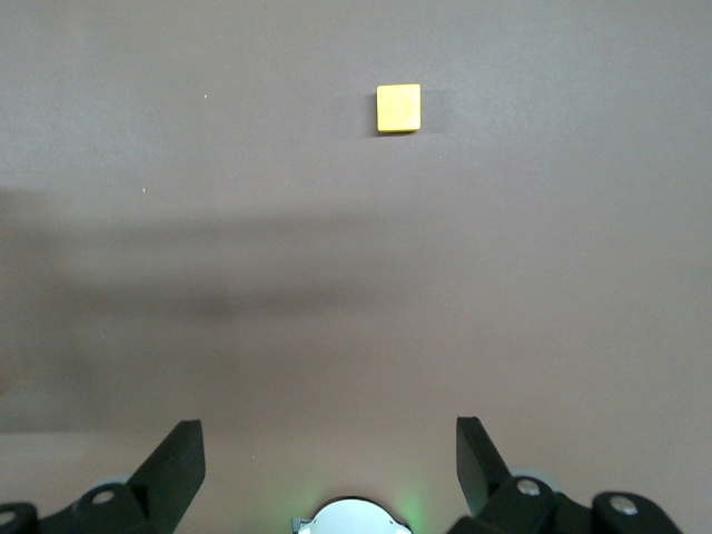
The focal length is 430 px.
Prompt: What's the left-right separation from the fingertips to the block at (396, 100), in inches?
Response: Right 2.3 in

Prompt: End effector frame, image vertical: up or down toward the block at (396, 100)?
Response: Up

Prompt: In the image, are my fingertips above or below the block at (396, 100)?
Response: Below

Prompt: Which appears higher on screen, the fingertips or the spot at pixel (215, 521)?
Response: The fingertips

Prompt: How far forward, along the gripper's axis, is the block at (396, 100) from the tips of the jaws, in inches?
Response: 14.1 in

